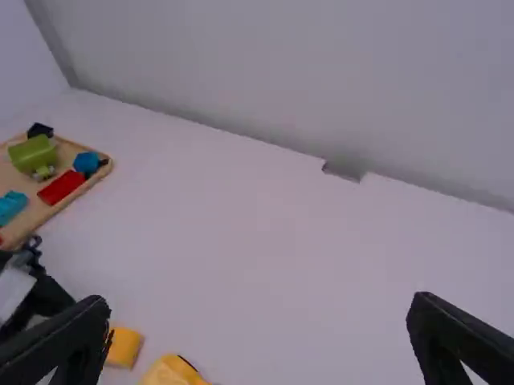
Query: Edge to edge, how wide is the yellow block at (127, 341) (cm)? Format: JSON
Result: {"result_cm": 2.7}
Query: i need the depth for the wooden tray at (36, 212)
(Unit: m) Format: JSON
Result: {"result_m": 0.481}
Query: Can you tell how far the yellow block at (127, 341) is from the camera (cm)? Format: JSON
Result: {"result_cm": 31.3}
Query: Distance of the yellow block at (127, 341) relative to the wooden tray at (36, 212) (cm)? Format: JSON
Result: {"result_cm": 29.5}
